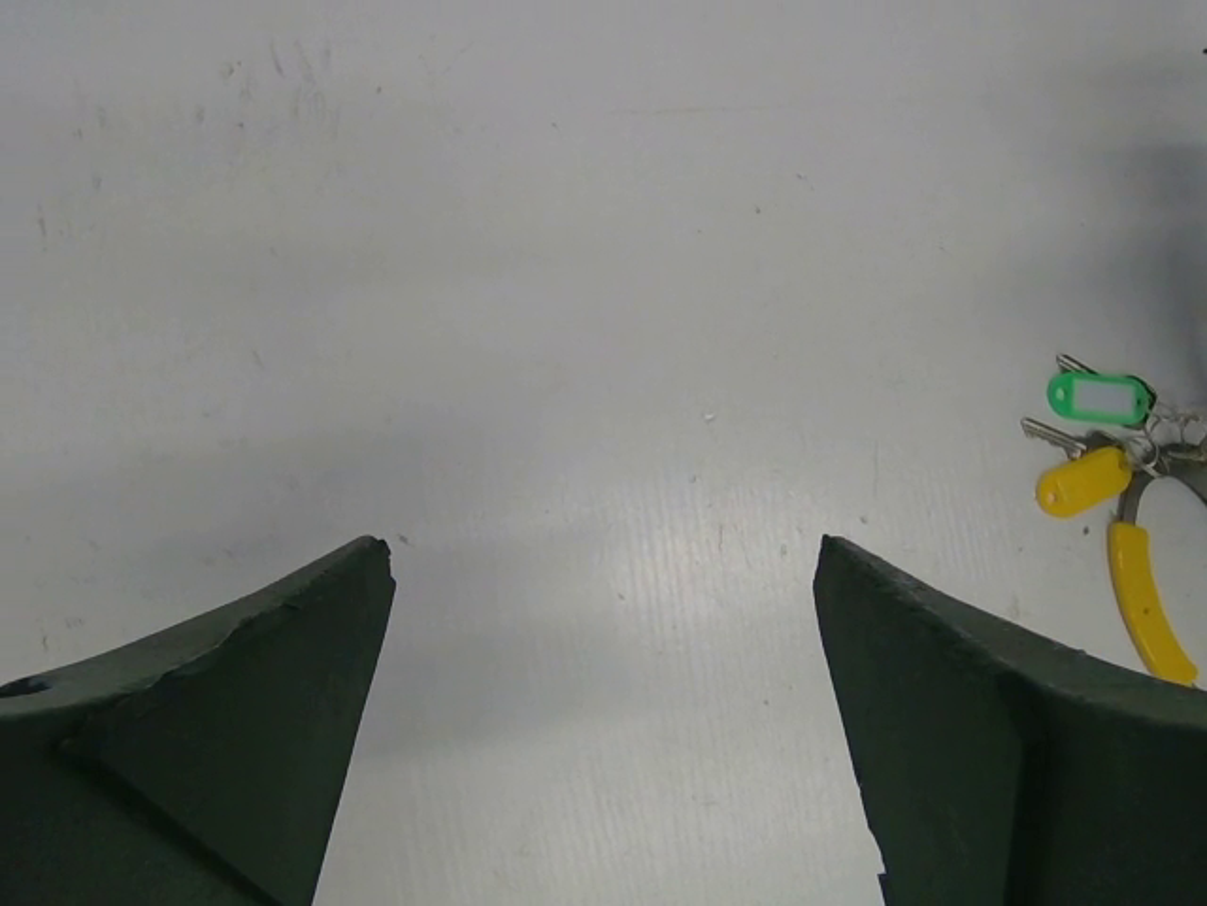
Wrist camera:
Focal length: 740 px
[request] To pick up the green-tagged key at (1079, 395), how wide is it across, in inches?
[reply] Around 0.9 inches
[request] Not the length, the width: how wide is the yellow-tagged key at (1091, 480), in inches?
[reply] Around 0.9 inches
